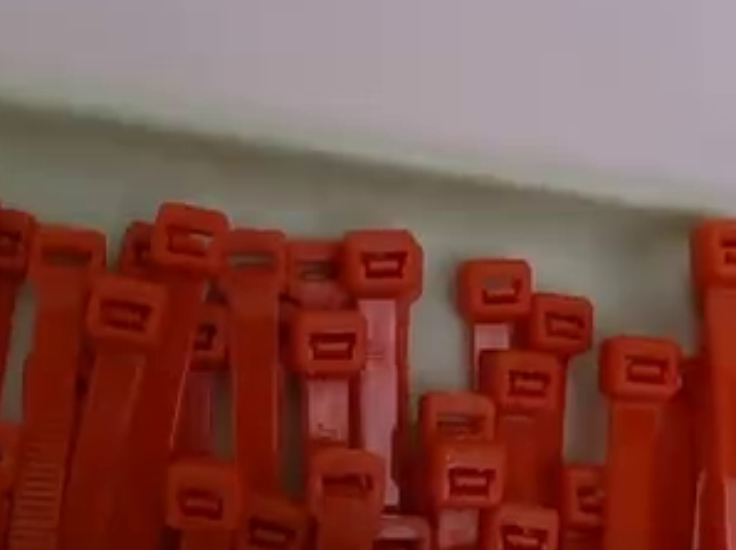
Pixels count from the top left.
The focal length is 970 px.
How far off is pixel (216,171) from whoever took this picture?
12.7cm

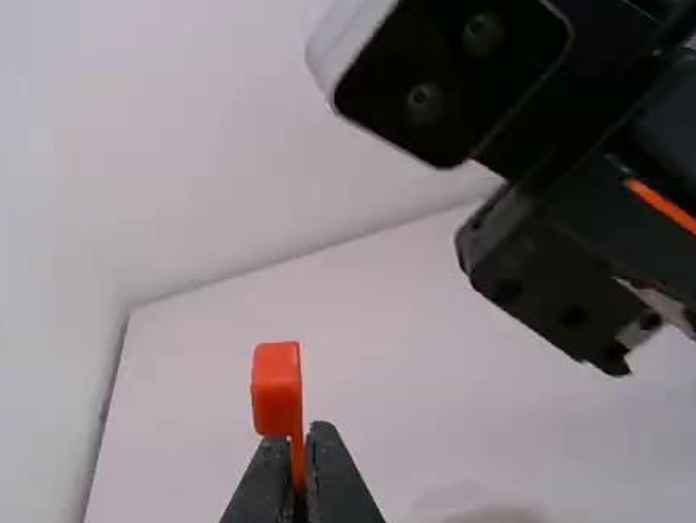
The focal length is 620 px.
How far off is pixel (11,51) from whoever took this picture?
78.5cm

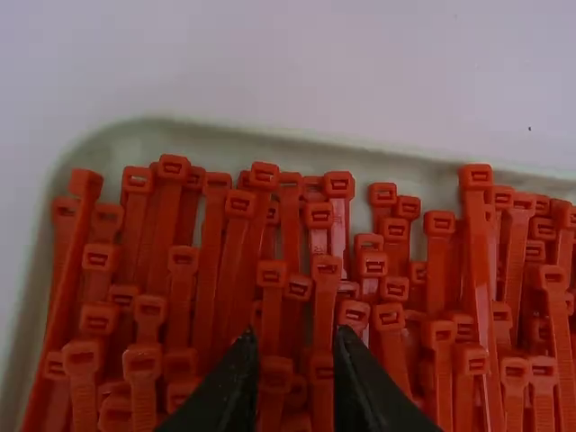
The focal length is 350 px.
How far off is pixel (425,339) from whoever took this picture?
10.6cm

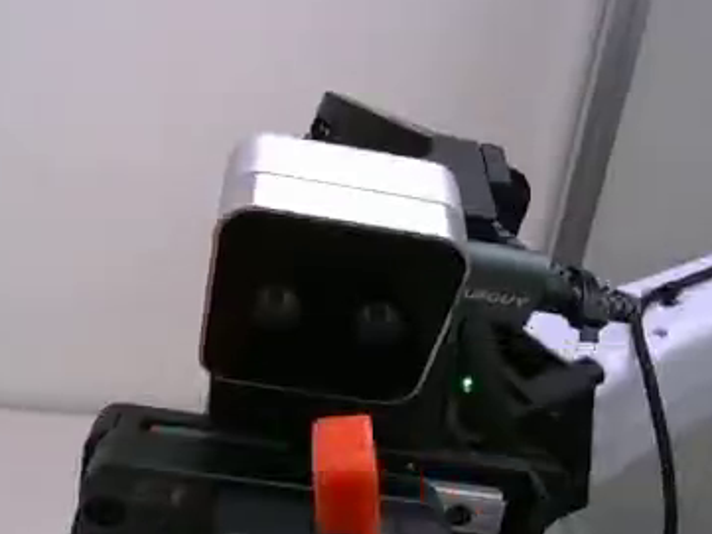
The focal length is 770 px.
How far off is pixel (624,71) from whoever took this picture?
87.6cm

